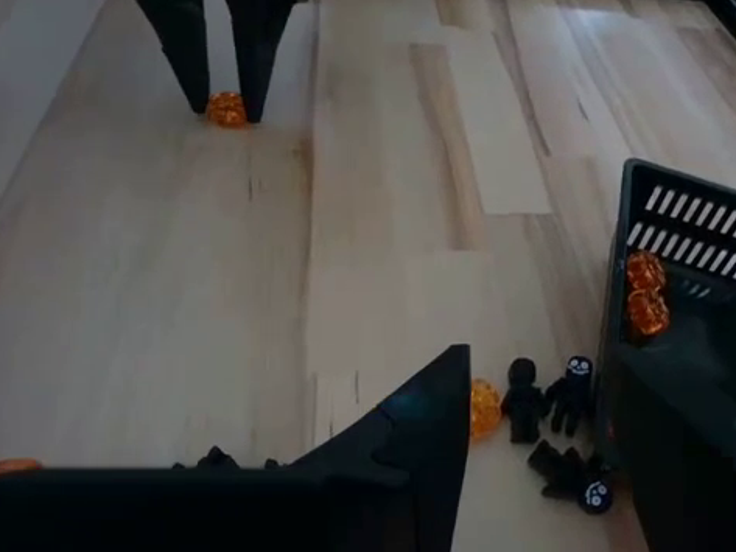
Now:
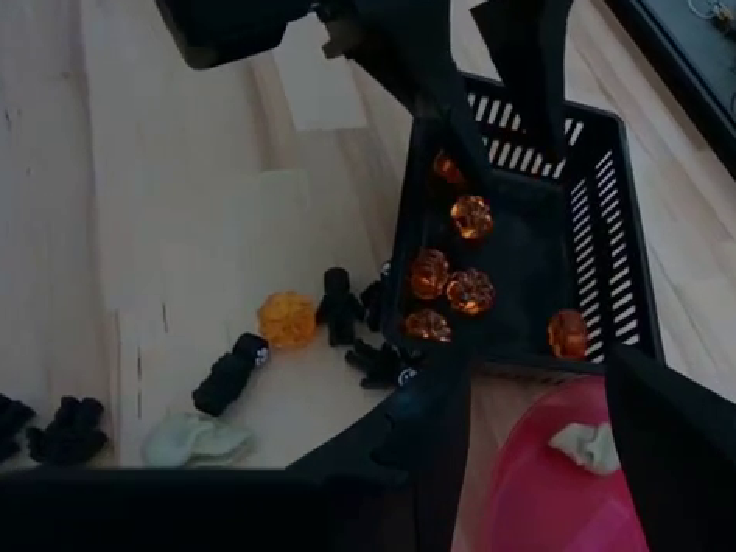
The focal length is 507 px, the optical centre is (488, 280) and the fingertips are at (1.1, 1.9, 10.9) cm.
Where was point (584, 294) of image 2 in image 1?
out of view
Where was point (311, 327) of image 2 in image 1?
[496, 419]
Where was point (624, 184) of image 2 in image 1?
out of view
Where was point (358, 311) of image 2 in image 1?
[543, 408]
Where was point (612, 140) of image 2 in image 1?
out of view
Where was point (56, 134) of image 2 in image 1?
[284, 204]
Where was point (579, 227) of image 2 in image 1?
out of view
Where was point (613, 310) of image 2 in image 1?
out of view
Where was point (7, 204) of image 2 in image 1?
[240, 266]
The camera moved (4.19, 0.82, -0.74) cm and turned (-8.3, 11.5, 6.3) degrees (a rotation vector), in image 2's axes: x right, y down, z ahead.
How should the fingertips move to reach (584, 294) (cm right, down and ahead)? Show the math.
In image 1: out of view, so can't triangulate
Depth by eye ≈ 26.2 cm
Right of the camera = (x - centre x) × depth / focal length = (584 - 488) × 26.2 / 507 = 5.0 cm
Down from the camera = (y - centre y) × depth / focal length = (294 - 280) × 26.2 / 507 = 0.7 cm
From the fingertips = (right, down, depth) - fingertips = (5.0, 0.7, 26.2) - (1.1, 1.9, 10.9) = (3.9, -1.2, 15.3) cm
Would closing now pinch that exact spot? no
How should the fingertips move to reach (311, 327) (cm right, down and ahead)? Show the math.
In image 1: (496, 419)
Lens distortion: small
Without the rotation = (496, 419) rotated by (8.3, -11.5, -6.3) degrees = (406, 348)
Disparity in x = 406 - 311 = 95 px
Pixels from centre = 406 - 488 = -82 px
Depth = (focal length × move right - pixels from centre × move ahead) / disparity = (507 × 4.19 - (-82) × (-0.74)) / 95 = (2124.33 - 60.68) / 95 = 2063.65 / 95 = 21.7 cm
Right of the camera = (x - centre x) × depth / focal length = (311 - 488) × 21.7 / 507 = -7.6 cm
Down from the camera = (y - centre y) × depth / focal length = (327 - 280) × 21.7 / 507 = 2.0 cm
From the fingertips = (right, down, depth) - fingertips = (-7.6, 2.0, 21.7) - (1.1, 1.9, 10.9) = (-8.7, 0.1, 10.8) cm
Would closing now pinch that exact spot? no
